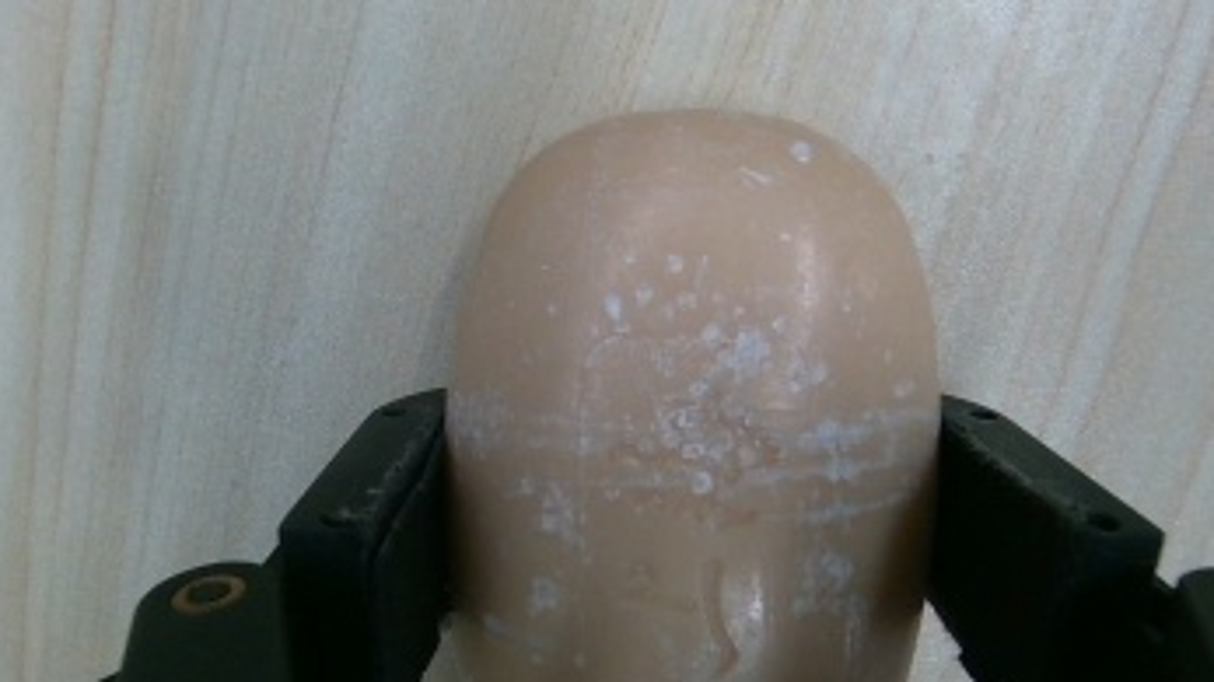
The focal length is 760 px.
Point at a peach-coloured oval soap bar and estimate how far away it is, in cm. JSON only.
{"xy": [690, 403], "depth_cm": 7.1}
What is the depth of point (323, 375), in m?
0.106
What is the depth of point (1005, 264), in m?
0.103
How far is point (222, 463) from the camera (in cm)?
10.8
